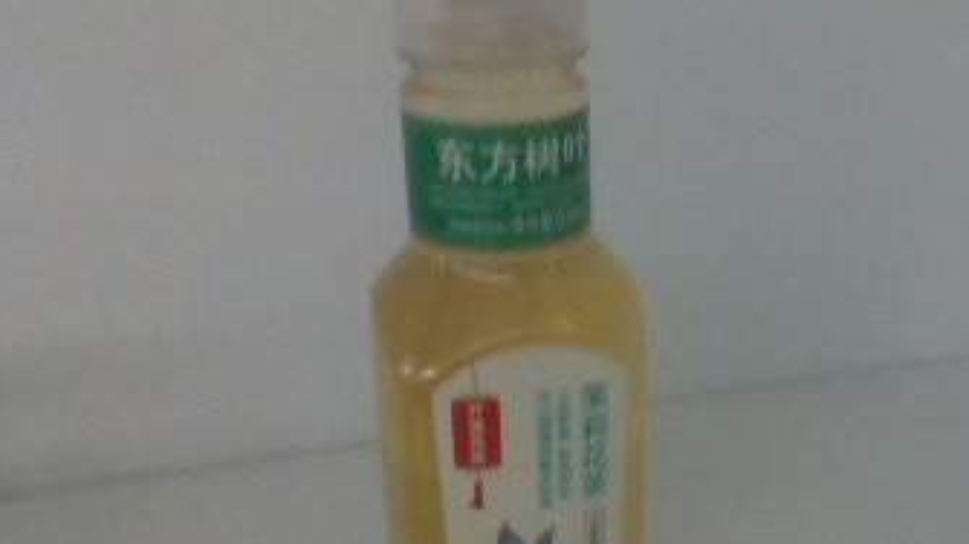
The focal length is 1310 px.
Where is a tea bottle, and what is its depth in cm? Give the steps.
Location: (507, 377)
Edges: (377, 379), (646, 363)
Size in the image = sqrt((646 - 377)**2 + (379 - 363)**2) = 269 px
Actual size ~ 6.1 cm
Distance = focal length * actual size / size in the image = 1310 * 6.1 / 269 = 29.7 cm
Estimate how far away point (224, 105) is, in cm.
43.7
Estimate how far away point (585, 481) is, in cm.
30.2
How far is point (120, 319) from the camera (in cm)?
45.9
